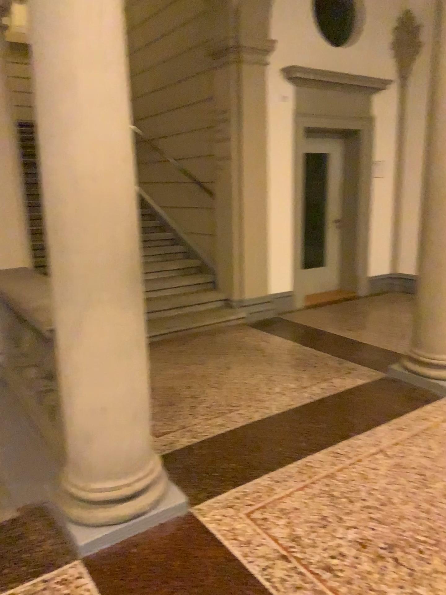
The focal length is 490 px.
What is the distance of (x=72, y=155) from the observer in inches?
74.2

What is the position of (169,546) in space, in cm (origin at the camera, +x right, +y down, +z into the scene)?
(-22, 108, 210)

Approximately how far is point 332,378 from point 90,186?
261cm

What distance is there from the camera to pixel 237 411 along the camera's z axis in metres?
3.35

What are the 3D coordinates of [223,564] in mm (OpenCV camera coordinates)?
(4, 1099, 1979)

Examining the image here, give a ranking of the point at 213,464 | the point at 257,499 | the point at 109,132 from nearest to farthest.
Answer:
the point at 109,132 < the point at 257,499 < the point at 213,464

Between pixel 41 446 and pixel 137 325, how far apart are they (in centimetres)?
125

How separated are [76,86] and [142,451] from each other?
1.57 metres

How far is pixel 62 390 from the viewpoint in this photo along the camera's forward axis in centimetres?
210

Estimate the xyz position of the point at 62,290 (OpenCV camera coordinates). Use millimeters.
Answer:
(-643, -2, 1989)

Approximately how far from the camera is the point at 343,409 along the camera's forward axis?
333 cm

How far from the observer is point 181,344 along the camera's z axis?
4812 mm

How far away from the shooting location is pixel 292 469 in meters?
2.62

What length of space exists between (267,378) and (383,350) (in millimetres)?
1125

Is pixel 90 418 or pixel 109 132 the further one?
pixel 90 418

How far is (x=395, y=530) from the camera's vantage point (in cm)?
215

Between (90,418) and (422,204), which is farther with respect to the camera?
(422,204)

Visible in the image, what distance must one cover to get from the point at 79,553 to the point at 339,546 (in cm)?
109

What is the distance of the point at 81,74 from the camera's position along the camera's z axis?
185 centimetres

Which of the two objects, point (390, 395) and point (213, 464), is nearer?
point (213, 464)

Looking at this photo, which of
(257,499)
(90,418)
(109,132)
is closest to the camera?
(109,132)

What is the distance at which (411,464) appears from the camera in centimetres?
264

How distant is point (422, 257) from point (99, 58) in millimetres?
2707
